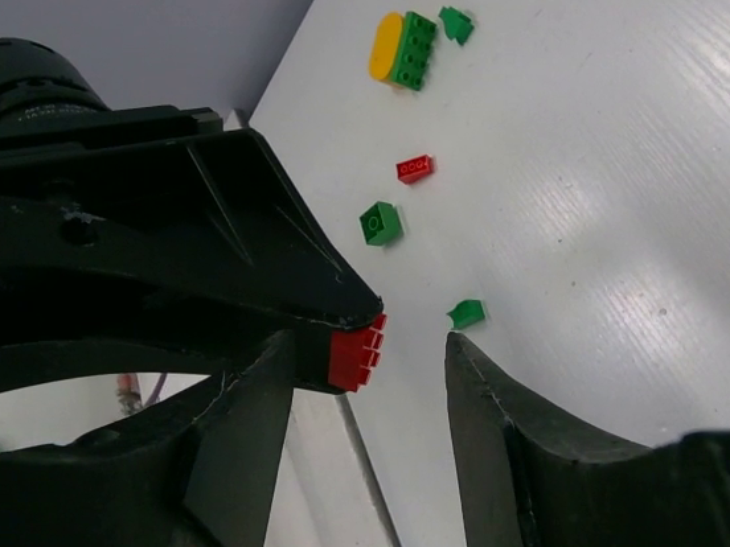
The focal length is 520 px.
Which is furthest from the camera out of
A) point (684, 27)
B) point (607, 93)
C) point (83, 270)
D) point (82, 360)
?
point (607, 93)

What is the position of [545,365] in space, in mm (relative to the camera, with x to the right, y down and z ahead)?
(133, 68, 377)

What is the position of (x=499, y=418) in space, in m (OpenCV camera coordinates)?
(0.022, 0.023, 0.083)

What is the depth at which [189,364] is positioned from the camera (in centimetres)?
16.3

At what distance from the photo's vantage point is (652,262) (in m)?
0.322

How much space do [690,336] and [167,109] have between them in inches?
12.05

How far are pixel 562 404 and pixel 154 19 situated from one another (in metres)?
0.650

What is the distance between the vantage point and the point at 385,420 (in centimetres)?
51.0

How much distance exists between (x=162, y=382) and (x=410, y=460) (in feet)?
2.033

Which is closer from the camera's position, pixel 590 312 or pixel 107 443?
pixel 107 443

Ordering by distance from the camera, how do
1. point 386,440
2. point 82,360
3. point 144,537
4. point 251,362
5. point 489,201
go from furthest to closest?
1. point 386,440
2. point 489,201
3. point 82,360
4. point 251,362
5. point 144,537

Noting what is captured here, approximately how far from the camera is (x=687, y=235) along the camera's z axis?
30.7cm

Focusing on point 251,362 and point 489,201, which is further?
point 489,201

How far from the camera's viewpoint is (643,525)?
0.126 feet

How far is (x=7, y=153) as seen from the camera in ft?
0.474

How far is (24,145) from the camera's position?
151 mm

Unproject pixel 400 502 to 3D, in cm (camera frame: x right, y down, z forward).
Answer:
(3.3, 21.7, 48.7)

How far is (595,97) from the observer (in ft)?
1.175

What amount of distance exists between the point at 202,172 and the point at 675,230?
0.287 metres

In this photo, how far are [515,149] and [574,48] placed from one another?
8.3 centimetres

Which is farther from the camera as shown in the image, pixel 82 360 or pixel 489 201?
pixel 489 201

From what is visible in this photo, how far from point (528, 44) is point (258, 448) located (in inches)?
15.65

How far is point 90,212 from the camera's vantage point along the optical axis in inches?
5.98
